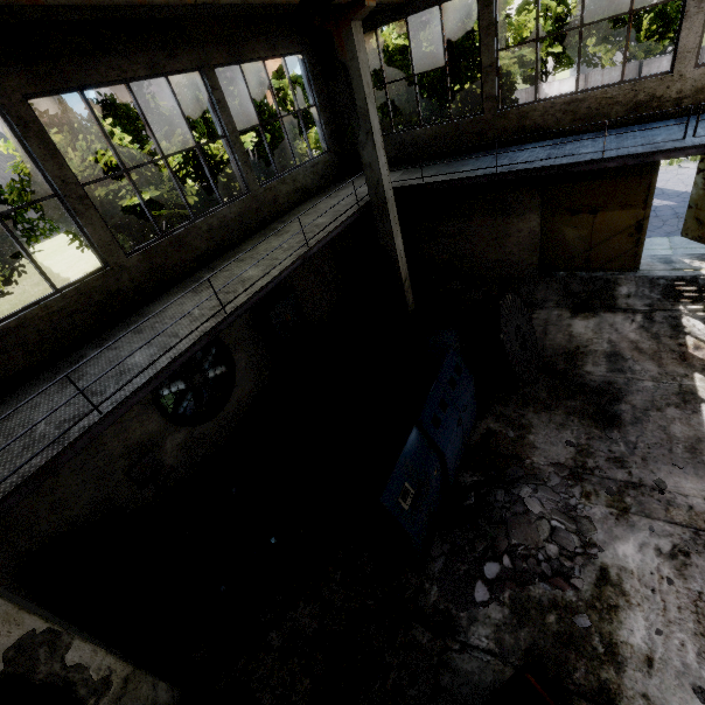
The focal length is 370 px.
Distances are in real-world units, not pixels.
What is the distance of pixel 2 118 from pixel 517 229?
12.0 metres

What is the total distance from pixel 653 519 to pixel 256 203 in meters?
10.5

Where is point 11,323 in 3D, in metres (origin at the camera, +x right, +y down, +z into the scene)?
(-5.23, -0.45, 5.85)

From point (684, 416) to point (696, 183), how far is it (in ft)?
27.6

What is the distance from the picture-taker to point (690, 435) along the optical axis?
6684 millimetres

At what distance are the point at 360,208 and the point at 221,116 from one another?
375cm

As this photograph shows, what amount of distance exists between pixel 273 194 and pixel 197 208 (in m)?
5.28

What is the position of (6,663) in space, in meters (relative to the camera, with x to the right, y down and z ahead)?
(-3.38, 3.04, 3.72)

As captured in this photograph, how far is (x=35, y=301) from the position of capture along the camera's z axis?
6133 millimetres

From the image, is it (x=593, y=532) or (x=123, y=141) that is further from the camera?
(x=123, y=141)

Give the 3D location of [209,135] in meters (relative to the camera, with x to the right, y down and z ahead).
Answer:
(-5.30, -8.05, 14.00)

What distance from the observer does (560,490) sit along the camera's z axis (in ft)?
21.4

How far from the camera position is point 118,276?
710 cm

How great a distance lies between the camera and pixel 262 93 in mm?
21037

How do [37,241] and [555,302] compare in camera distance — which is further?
[37,241]

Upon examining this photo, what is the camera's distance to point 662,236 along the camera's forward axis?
13.1m

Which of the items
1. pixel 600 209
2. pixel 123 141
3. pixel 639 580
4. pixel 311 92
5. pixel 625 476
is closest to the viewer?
pixel 639 580

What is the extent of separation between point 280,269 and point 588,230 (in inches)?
376

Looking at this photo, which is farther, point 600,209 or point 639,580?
point 600,209

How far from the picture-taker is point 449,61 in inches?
485

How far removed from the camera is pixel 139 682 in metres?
4.93

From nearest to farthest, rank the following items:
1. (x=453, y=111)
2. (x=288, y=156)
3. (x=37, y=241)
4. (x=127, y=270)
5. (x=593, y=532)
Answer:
(x=593, y=532) < (x=127, y=270) < (x=453, y=111) < (x=37, y=241) < (x=288, y=156)

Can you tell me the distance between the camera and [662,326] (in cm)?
903
